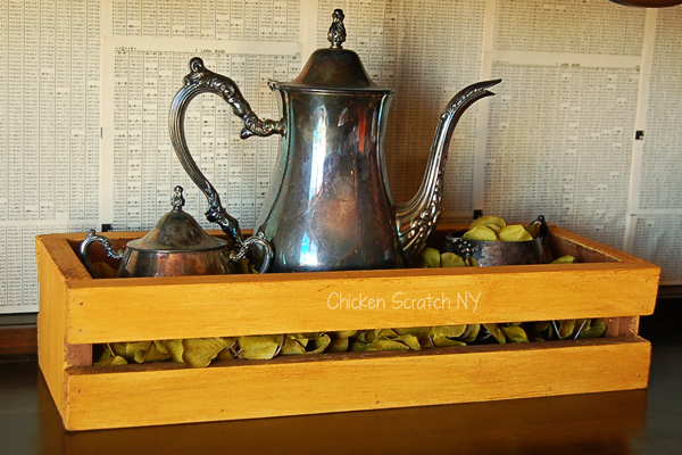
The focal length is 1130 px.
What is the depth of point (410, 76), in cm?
122.9
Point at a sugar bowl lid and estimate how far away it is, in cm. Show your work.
Pixel: (176, 232)
Edges: (127, 243), (224, 240)
Apparent size = √((224 − 127)² + (243 − 240)²) = 97 px
Actual size ≈ 8.6 cm
Depth = focal length × actual size ÷ apparent size = 1130 × 8.6 ÷ 97 = 100.2 cm
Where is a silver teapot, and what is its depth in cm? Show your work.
Pixel: (329, 166)
Edges: (185, 82), (433, 225)
Apparent size = √((433 − 185)² + (225 − 82)²) = 286 px
Actual size ≈ 26.2 cm
Depth = focal length × actual size ÷ apparent size = 1130 × 26.2 ÷ 286 = 103.5 cm
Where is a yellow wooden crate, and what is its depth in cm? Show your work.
Pixel: (332, 312)
Edges: (41, 348), (650, 312)
Apparent size = √((650 − 41)² + (348 − 312)²) = 610 px
Actual size ≈ 52.8 cm
Depth = focal length × actual size ÷ apparent size = 1130 × 52.8 ÷ 610 = 97.8 cm
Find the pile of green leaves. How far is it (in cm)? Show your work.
Pixel: (354, 339)
Edges: (99, 357), (599, 321)
Apparent size = √((599 − 99)² + (357 − 321)²) = 501 px
Actual size ≈ 44.7 cm
Depth = focal length × actual size ÷ apparent size = 1130 × 44.7 ÷ 501 = 100.8 cm
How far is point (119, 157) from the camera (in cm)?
115.9
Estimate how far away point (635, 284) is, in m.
1.039
